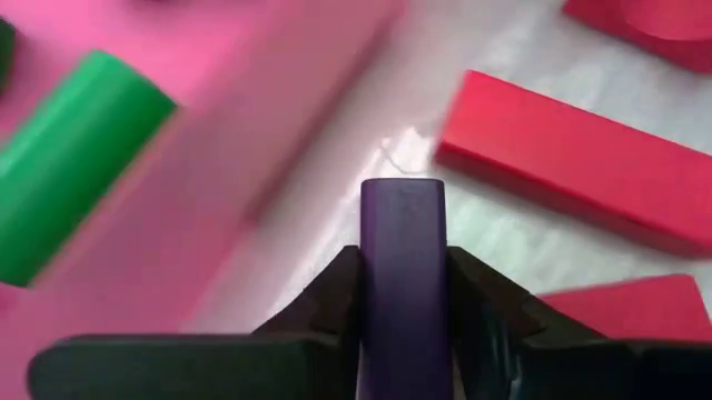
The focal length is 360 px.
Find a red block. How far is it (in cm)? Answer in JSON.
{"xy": [594, 168], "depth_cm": 10.7}
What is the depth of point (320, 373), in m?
0.049
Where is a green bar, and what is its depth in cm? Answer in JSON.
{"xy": [68, 153], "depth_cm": 9.4}
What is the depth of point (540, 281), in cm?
11.3
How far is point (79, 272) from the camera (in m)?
0.110
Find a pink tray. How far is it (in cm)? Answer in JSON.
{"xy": [253, 60], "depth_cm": 13.0}
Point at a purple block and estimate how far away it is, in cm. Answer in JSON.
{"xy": [406, 343], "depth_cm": 8.7}
